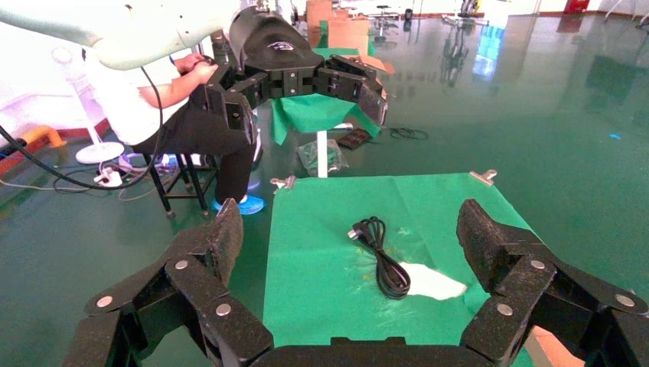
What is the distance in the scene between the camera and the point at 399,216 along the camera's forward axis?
2.609 feet

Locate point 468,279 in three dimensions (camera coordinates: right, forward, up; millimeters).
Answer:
(272, 636, -177)

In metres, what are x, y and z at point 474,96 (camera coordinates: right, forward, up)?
(1.358, 3.062, 0.835)

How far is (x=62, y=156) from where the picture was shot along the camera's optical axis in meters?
2.322

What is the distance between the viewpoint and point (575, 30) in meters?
4.557

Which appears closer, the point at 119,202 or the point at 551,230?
the point at 551,230

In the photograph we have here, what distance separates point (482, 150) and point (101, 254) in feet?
7.655

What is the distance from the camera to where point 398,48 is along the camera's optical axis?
4.172 meters

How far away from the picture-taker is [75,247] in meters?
1.658

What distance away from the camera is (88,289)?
1.447 metres

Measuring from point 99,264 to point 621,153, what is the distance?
3.180m

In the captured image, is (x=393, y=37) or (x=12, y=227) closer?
(x=12, y=227)

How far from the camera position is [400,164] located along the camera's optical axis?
2.160 metres

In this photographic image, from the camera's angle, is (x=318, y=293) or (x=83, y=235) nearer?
(x=318, y=293)

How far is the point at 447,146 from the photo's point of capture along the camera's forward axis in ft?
7.613

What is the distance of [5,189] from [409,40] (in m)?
4.324

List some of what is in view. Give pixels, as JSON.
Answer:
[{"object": "power cord", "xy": [381, 257]}]

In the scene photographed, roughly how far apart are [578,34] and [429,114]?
3.432 meters
